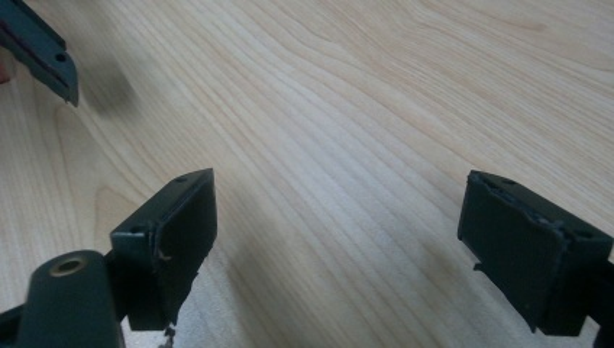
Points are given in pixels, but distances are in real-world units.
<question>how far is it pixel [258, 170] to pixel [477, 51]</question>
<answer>Around 12.8 cm.</answer>
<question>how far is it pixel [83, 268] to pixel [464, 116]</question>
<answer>Around 14.4 cm.</answer>
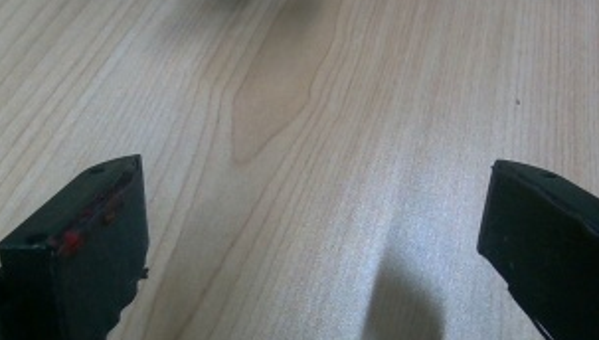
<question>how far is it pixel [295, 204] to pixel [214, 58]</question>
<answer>Around 6.0 cm.</answer>
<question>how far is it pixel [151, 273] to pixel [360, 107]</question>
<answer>Around 8.3 cm.</answer>
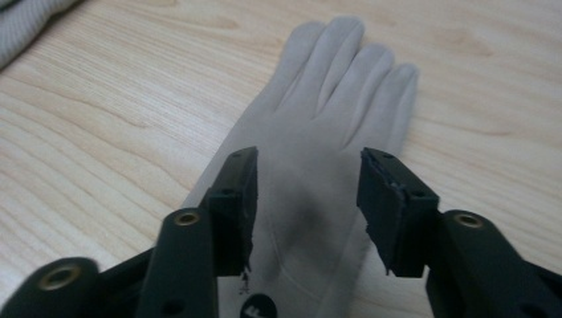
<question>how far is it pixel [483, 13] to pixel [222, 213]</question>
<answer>Around 25.5 cm.</answer>
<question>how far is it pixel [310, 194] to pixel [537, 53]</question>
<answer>Around 20.2 cm.</answer>
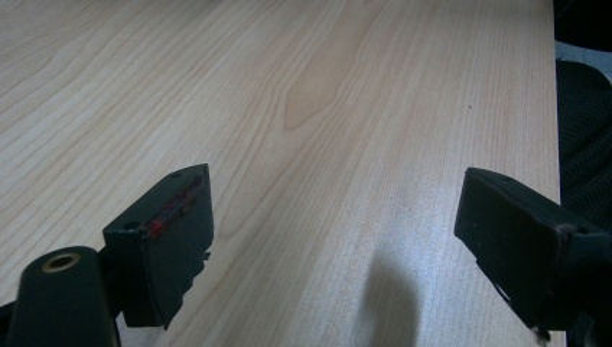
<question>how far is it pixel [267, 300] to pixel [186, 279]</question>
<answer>Around 3.9 cm.</answer>
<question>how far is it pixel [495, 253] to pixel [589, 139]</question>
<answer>Around 18.9 cm.</answer>
